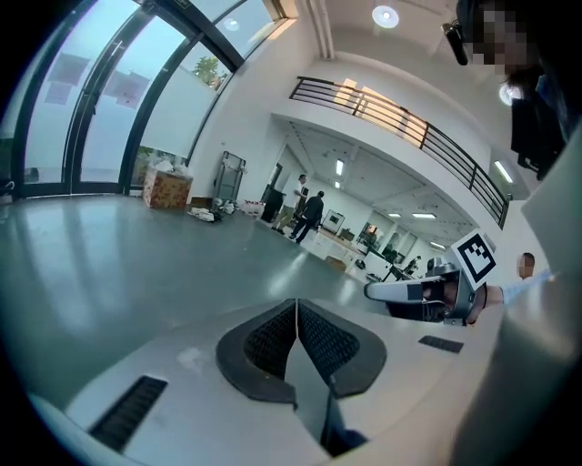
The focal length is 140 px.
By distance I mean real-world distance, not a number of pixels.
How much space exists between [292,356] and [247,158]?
10.987ft

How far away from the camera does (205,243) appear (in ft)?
4.48

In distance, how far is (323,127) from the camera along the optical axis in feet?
7.80

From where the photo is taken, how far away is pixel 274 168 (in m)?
3.91

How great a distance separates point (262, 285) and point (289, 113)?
3.30 meters

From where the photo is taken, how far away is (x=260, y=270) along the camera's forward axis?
1458 mm

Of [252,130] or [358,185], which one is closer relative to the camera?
[252,130]

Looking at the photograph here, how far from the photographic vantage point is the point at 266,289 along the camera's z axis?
48.27 inches

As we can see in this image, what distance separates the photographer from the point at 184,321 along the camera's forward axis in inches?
22.97

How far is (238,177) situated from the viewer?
2680 mm

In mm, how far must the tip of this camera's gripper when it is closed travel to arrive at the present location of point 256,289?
1213

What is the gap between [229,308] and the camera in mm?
853

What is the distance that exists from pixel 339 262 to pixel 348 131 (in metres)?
2.79

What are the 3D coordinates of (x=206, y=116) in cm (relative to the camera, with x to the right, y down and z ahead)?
(-151.6, -193.9, 164.7)

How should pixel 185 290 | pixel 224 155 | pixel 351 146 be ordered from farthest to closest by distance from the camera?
1. pixel 351 146
2. pixel 224 155
3. pixel 185 290

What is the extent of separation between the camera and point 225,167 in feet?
7.30

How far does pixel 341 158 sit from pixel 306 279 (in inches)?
146.80

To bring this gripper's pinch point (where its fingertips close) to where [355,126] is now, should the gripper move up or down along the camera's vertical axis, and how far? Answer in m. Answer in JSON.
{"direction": "up", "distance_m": 2.108}

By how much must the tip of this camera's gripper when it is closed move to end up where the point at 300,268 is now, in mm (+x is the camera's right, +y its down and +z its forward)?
(39, 481, 1854)

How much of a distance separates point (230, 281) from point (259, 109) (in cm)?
314.2

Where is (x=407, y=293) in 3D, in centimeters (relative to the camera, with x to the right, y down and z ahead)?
(13.1, 7.3, 12.9)

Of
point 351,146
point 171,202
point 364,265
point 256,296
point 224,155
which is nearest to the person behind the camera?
point 256,296

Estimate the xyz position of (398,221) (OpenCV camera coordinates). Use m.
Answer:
(4.257, -0.455, 5.014)

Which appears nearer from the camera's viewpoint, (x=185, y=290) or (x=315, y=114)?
(x=185, y=290)

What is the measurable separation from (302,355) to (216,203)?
2562 mm

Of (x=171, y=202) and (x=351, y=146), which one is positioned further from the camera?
(x=351, y=146)

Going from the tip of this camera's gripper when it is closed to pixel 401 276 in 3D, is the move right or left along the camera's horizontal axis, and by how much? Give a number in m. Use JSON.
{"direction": "right", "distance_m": 2.131}
